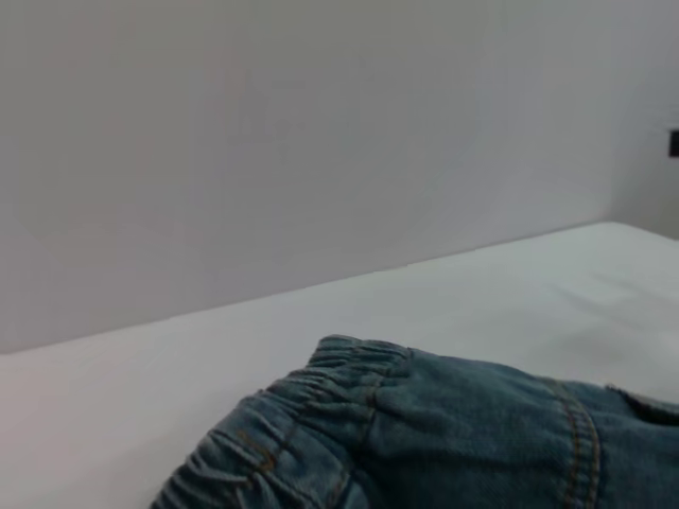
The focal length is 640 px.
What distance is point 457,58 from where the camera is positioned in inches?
18.34

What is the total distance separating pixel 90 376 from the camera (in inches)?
12.78

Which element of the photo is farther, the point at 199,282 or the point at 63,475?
the point at 199,282

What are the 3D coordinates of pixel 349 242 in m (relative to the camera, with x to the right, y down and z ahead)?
(0.012, -0.011, 0.461)

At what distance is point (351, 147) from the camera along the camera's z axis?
0.43m

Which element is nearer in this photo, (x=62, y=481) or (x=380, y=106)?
(x=62, y=481)

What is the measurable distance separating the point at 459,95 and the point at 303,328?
0.22m

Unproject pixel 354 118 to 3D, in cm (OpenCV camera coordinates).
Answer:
(1.5, -9.1, 42.2)

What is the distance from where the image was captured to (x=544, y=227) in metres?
0.63

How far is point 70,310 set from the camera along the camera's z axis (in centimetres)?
33.6

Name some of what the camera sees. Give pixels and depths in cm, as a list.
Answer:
- pale wall (318, 138): 40.8 cm

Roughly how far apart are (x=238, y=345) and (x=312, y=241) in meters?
0.10

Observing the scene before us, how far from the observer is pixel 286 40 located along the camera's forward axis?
0.37 m

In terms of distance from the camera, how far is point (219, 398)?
31.8 cm

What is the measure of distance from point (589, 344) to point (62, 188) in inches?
12.74

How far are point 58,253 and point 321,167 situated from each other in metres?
0.17

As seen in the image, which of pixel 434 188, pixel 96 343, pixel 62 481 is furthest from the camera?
pixel 434 188

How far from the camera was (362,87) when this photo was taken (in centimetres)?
41.7
